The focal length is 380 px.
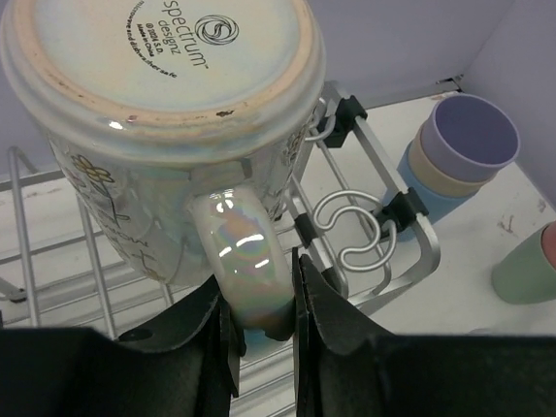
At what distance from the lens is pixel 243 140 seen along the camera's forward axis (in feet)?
0.307

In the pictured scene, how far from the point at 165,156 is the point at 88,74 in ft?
0.092

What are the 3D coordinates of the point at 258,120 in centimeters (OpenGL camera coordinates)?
(-0.5, 2.2, -9.4)

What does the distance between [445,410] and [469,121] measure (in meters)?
0.415

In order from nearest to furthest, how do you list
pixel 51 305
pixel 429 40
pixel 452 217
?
pixel 51 305 < pixel 452 217 < pixel 429 40

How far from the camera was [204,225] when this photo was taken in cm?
10.3

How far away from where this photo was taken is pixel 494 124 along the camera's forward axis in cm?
37.3

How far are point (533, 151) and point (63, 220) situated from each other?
712 millimetres

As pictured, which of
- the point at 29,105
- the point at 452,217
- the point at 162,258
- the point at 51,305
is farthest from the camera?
the point at 452,217

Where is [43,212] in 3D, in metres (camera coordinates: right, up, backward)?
(-0.281, -0.005, -0.456)

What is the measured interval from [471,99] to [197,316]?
0.379 metres

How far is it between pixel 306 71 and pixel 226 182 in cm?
3.7

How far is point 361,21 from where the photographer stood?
50.7 centimetres

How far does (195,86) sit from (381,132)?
0.544m

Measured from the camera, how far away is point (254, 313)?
0.101 m

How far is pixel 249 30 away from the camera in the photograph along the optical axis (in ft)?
0.350

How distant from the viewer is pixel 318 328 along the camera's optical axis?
0.253ft

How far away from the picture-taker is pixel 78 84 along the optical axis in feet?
0.298

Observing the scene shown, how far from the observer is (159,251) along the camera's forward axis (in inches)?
5.35

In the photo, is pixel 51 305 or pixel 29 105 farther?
pixel 51 305

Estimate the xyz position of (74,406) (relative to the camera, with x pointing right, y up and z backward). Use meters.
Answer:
(-0.020, -0.019, -0.036)

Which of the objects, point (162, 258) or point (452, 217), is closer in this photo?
point (162, 258)

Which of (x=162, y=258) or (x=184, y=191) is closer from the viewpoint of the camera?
(x=184, y=191)
